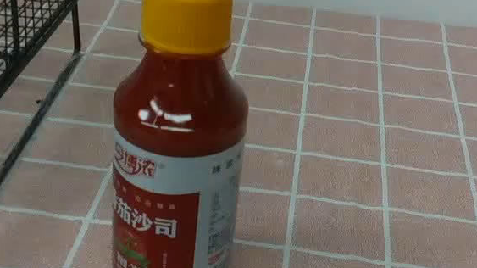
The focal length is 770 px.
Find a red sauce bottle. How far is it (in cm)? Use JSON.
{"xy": [179, 154], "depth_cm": 27.1}
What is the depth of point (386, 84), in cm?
51.9
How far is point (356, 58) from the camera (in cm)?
54.7
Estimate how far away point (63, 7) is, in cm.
48.7
